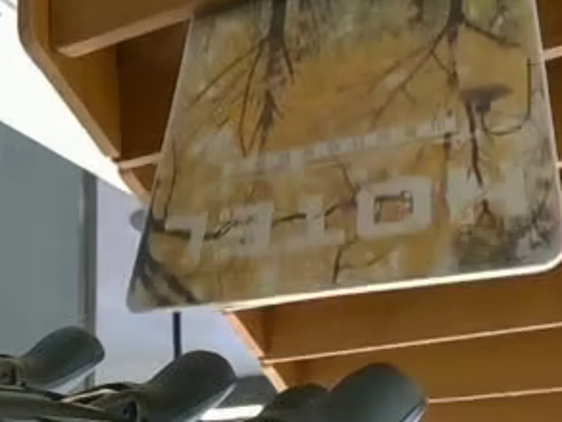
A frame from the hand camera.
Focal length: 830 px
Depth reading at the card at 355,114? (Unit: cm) 11.6
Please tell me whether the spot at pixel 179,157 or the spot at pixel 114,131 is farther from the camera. spot at pixel 114,131
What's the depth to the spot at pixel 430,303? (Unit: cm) 20.8
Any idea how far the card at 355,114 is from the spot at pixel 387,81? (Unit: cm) 0.6
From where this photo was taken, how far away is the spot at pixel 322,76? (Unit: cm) 12.1
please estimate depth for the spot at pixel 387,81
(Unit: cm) 11.6
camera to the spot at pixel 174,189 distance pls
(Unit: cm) 12.2
